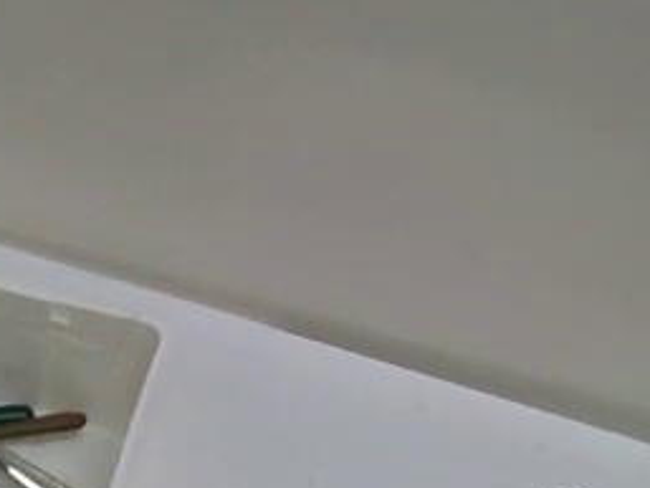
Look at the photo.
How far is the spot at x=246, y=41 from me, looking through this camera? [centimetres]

60.5 cm

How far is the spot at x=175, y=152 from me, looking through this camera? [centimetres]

65.7 cm

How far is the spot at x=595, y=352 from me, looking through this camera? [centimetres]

69.7 cm

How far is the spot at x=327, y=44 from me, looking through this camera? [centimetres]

59.8 cm

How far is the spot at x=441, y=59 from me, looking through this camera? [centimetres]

59.2 cm

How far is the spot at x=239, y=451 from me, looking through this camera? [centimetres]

61.7 cm

